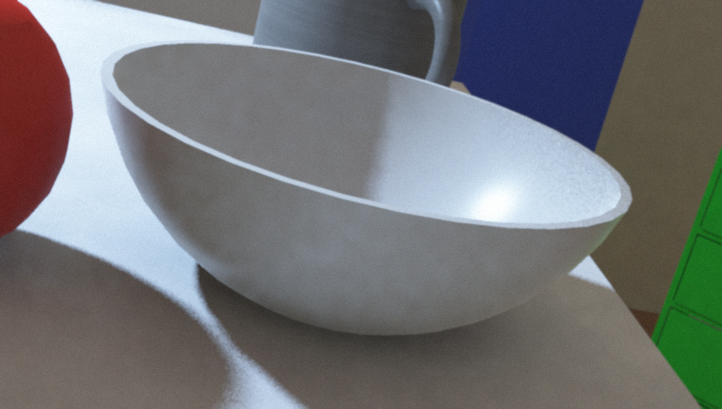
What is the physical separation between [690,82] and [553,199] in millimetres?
2636

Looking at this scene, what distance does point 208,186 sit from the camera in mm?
233

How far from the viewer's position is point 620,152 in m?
2.854

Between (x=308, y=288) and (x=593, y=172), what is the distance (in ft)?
0.343

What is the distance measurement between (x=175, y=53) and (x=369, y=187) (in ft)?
0.246

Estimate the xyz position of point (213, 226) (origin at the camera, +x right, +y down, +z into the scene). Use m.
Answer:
(-0.033, 0.005, 0.240)

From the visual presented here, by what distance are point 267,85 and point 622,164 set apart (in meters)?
2.627

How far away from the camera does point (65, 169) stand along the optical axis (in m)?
0.335

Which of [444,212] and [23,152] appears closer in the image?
[23,152]

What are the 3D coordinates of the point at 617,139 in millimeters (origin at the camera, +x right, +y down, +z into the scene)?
(677, -172, 2841)

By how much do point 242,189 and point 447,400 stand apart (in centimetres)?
7.2

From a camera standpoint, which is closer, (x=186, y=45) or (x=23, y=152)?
(x=23, y=152)

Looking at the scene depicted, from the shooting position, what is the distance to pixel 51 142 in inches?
9.60

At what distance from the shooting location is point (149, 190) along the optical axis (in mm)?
254

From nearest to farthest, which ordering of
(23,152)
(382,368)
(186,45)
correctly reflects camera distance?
(23,152)
(382,368)
(186,45)

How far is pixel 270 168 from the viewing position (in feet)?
1.110

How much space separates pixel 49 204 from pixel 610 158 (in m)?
2.662

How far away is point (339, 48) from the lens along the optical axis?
17.26 inches

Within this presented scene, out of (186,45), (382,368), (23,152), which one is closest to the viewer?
(23,152)

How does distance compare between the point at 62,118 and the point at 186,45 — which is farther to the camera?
the point at 186,45

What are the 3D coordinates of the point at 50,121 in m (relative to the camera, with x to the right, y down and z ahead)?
(-0.070, -0.019, 0.242)

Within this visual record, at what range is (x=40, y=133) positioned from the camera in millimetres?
239

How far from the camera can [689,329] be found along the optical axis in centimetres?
184.8
